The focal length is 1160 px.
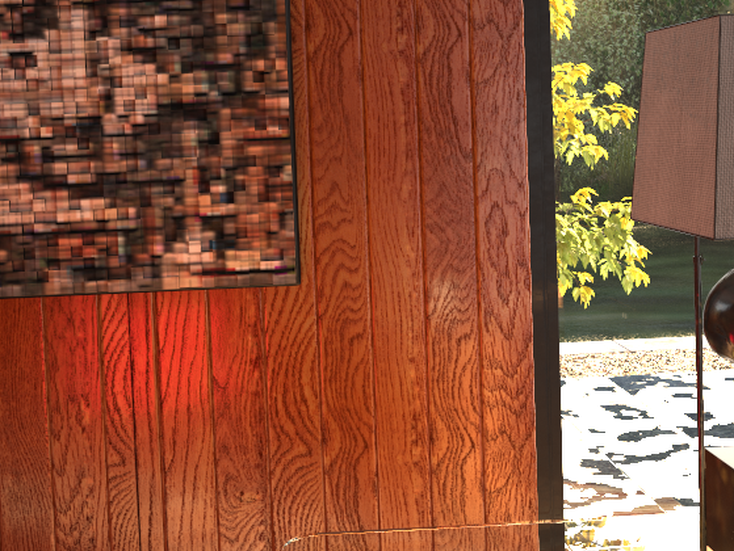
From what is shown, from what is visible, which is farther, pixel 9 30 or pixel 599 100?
pixel 599 100

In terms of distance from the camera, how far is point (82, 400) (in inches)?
99.9

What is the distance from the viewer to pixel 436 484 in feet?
8.65

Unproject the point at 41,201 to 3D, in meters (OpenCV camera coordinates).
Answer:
(-0.68, -0.15, 2.41)

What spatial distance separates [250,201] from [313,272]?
221 mm

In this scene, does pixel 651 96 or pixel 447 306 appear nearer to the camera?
pixel 651 96

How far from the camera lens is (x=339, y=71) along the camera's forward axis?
8.20 ft

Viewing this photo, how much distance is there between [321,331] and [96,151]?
623 mm

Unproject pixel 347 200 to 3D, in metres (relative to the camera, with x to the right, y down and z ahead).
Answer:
(-0.04, -0.17, 2.54)

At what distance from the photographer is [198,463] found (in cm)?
258

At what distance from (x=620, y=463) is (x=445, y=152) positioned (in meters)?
0.84

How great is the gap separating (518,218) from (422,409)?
1.55 feet

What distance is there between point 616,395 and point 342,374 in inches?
25.5

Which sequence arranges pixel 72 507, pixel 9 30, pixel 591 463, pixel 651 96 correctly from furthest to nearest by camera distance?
pixel 591 463 > pixel 72 507 > pixel 9 30 > pixel 651 96

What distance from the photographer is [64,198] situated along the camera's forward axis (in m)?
2.41

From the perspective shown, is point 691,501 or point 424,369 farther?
point 691,501

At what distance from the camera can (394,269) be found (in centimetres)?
257

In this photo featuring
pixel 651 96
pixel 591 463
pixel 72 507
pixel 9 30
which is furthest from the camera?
pixel 591 463

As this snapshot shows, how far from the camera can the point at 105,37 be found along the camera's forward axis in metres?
2.37

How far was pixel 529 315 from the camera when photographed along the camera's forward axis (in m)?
2.61

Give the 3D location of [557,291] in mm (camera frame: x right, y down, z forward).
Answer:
(432, 35, 2688)

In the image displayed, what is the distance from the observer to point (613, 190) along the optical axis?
2.67 m

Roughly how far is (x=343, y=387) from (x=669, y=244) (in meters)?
0.82
